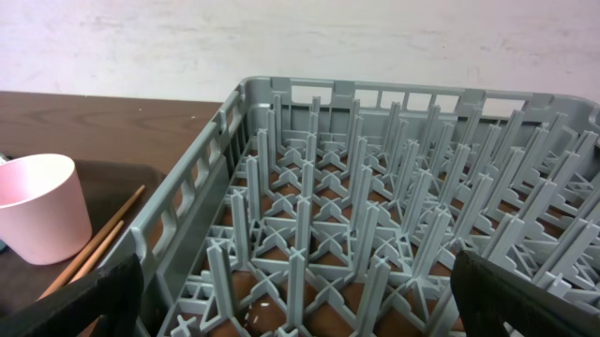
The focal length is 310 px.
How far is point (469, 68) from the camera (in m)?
0.546
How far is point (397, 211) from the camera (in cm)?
33.9
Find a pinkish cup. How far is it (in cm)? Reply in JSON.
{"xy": [44, 218], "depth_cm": 25.0}
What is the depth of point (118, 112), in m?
0.570
